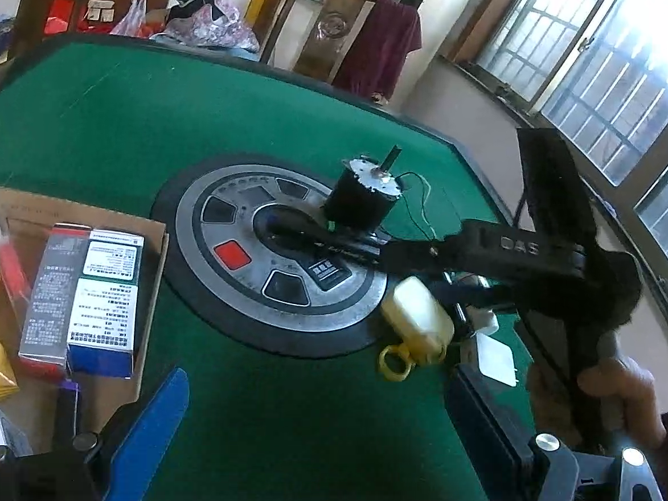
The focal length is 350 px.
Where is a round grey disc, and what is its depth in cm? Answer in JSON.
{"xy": [277, 266], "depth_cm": 26.2}
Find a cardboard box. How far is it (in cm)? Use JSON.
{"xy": [27, 209], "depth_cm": 16.6}
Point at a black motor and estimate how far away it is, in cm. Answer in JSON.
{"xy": [363, 200], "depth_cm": 29.5}
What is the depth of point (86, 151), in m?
0.26
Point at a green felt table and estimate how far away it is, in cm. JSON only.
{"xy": [95, 129], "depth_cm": 27.8}
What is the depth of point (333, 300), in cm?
26.3
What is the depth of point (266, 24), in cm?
157.4
